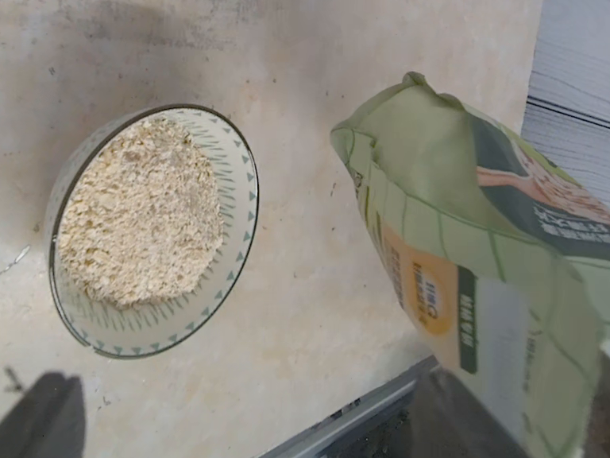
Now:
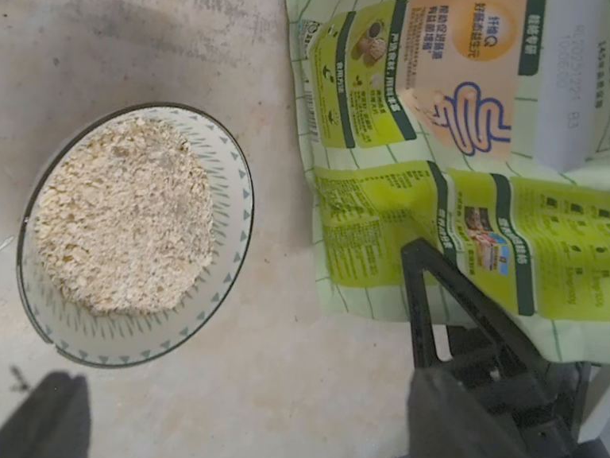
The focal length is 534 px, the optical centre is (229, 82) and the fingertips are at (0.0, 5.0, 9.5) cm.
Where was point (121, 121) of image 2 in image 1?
[130, 128]
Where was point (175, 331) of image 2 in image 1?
[197, 313]
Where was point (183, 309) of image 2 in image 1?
[201, 291]
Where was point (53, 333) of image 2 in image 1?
[87, 334]
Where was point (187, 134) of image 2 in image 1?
[190, 128]
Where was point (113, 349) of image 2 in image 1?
[143, 339]
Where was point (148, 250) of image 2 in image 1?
[167, 245]
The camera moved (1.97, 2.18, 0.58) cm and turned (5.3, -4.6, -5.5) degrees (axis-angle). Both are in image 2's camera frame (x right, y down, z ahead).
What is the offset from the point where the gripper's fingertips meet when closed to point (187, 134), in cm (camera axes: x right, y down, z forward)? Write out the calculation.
Match in image 1: (190, 128)
Lens distortion: small
With the camera's turn undone = (190, 128) rotated by (-5.3, 4.6, 5.5) degrees = (226, 176)
Parallax in y = 176 - 134 = 42 px
Pixels from centre = 176 - 82 = 94 px
Depth = (focal length * move down - pixels from centre * move ahead) / parallax = (534 * 2.18 - 94 * 0.58) / 42 = (1164.12 - 54.52) / 42 = 1109.6 / 42 = 26.4 cm
Right of the camera ~ -2.1 cm
Down from the camera ~ 2.4 cm
Offset = (right, down, depth) - fingertips = (-2.1, 2.4, 26.4) - (0.0, 5.0, 9.5) = (-2.1, -2.6, 16.9) cm
Would closing now pinch that exact spot? no
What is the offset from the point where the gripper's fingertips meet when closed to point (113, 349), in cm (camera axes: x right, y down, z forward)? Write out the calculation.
Match in image 1: (143, 339)
Lens distortion: small
With the camera's turn undone = (143, 339) rotated by (-5.3, 4.6, 5.5) degrees = (156, 391)
Parallax in x = 156 - 113 = 43 px
Pixels from centre = 156 - 229 = -73 px
Depth = (focal length * move right - pixels from centre * move ahead) / parallax = (534 * 1.97 - (-73) * 0.58) / 43 = (1051.98 - (-42.34)) / 43 = 1094.32 / 43 = 25.4 cm
Right of the camera ~ -5.5 cm
Down from the camera ~ 11.8 cm
Offset = (right, down, depth) - fingertips = (-5.5, 11.8, 25.4) - (0.0, 5.0, 9.5) = (-5.5, 6.8, 15.9) cm
Would closing now pinch that exact spot? no
